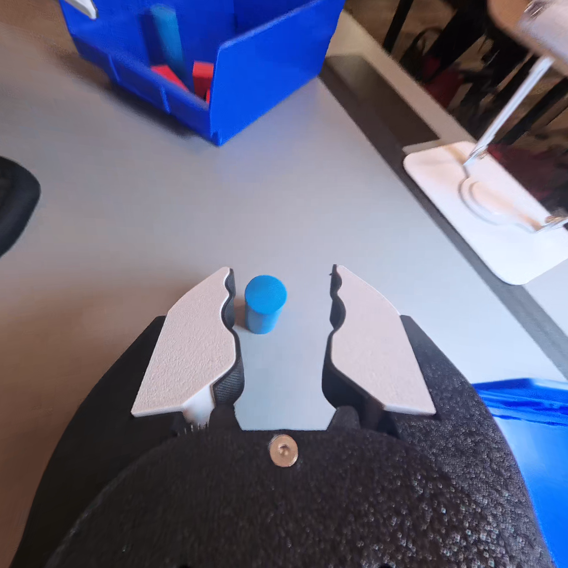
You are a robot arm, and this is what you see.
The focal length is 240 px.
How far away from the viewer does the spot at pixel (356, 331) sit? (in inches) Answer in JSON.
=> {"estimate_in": 3}
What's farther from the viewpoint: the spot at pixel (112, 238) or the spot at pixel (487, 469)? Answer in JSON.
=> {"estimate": "spot at pixel (112, 238)"}
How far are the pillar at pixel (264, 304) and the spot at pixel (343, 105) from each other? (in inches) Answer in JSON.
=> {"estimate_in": 15}
